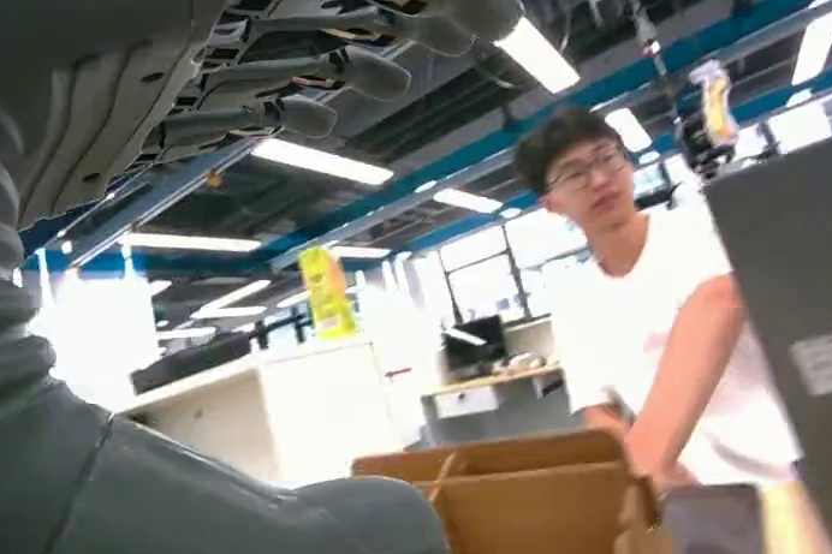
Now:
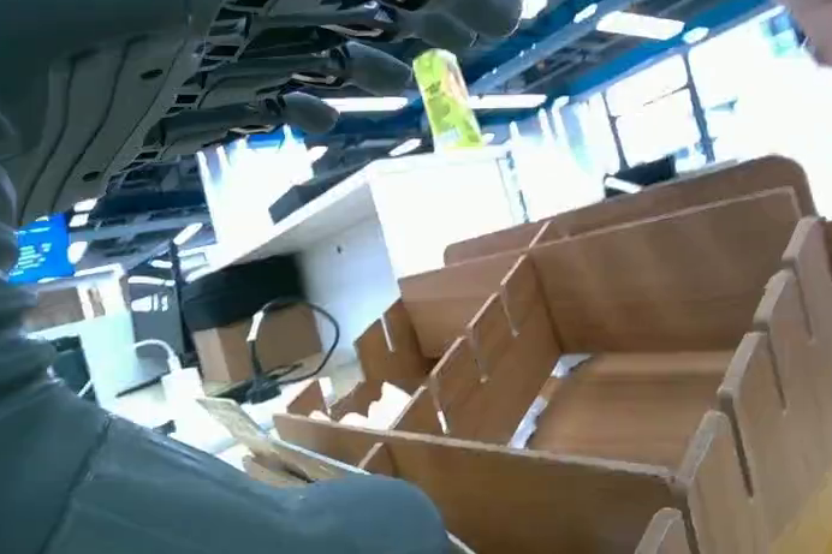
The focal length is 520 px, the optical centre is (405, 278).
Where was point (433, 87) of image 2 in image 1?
[318, 277]
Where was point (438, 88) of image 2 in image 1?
[322, 278]
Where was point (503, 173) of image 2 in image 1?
[373, 357]
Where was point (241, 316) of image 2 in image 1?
hidden
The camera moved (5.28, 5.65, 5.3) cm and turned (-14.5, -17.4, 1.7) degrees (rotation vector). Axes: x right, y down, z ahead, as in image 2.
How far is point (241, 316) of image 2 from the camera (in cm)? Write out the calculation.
In image 1: hidden, so can't triangulate
Depth ≈ 98.9 cm
